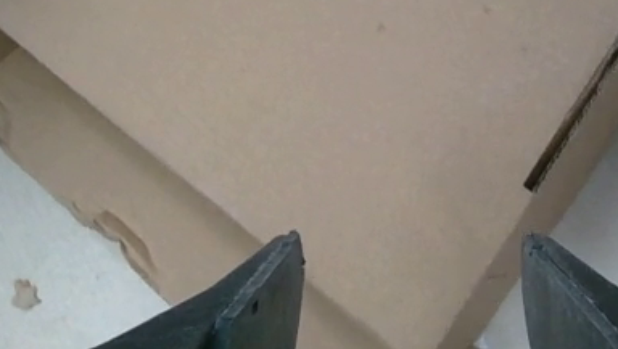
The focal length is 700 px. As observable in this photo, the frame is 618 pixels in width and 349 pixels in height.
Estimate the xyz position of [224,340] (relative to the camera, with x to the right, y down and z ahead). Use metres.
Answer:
(-0.010, 0.020, 0.092)

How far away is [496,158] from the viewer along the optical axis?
7.85 inches

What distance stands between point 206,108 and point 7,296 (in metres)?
0.174

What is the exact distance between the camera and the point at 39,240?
1.164 ft

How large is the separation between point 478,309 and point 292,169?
7.5cm

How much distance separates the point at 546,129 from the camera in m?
0.194

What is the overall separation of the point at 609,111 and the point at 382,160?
7.5cm

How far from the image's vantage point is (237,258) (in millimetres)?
296

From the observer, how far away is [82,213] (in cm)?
31.8

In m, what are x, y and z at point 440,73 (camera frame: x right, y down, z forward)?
(0.040, -0.031, 0.210)

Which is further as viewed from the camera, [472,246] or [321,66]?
[321,66]

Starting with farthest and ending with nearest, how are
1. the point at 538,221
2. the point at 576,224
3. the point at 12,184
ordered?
1. the point at 12,184
2. the point at 576,224
3. the point at 538,221

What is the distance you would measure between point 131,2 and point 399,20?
105mm

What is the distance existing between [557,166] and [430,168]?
38 millimetres

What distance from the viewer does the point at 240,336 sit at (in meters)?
0.097

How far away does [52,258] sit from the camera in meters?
0.350

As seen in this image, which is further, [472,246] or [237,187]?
[237,187]

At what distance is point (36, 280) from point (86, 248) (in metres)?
0.031

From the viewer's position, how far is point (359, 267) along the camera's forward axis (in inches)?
8.46

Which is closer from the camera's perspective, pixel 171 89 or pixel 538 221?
pixel 538 221

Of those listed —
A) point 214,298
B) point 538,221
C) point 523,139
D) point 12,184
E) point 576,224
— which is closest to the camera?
point 214,298

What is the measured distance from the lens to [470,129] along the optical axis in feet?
0.668

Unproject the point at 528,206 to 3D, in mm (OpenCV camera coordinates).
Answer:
(64, 10, 196)
